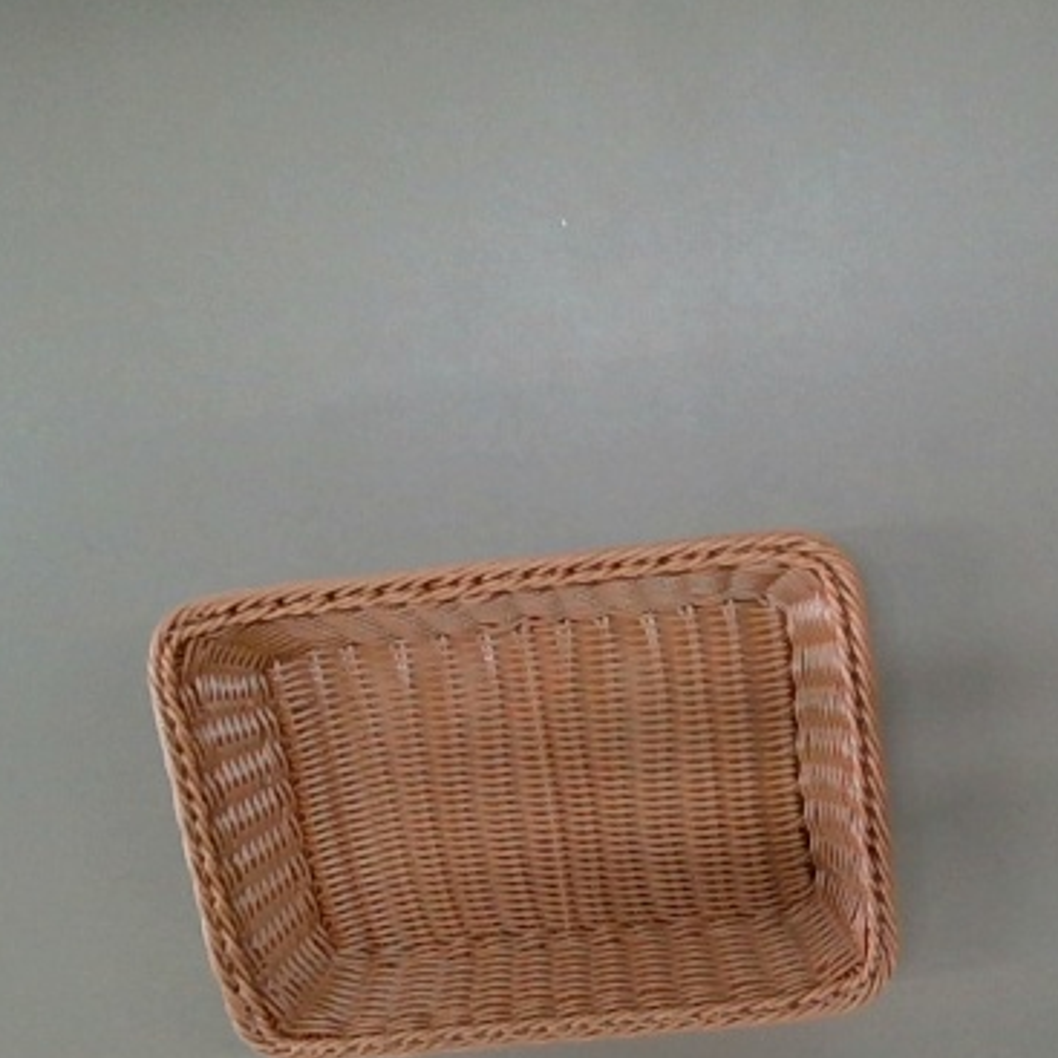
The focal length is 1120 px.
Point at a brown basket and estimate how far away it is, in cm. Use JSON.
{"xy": [552, 799], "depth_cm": 59.8}
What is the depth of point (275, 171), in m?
0.537
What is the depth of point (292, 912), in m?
0.597
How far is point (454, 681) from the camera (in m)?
0.586
